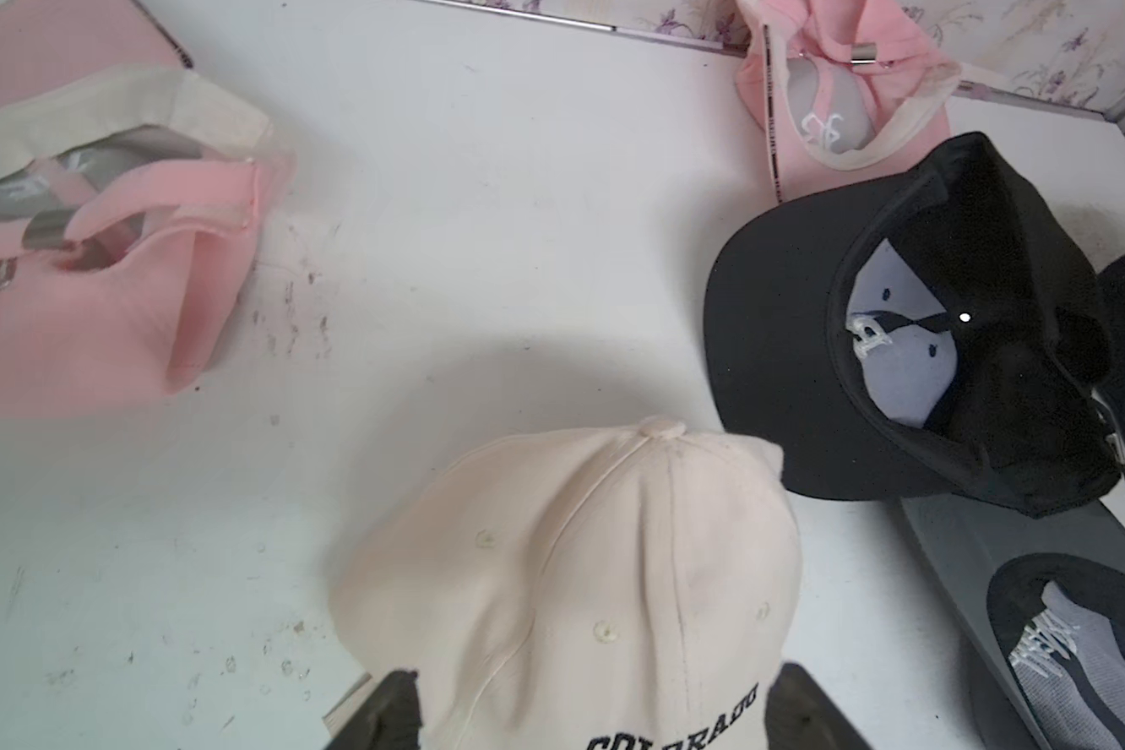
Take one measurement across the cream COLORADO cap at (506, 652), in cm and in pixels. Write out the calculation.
True span ≈ 17.3 cm
Edges: (350, 652), (781, 652)
Span in the image = 781 - 350 = 431 px
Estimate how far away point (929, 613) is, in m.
0.34
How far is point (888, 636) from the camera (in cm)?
32.3
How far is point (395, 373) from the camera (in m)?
0.31
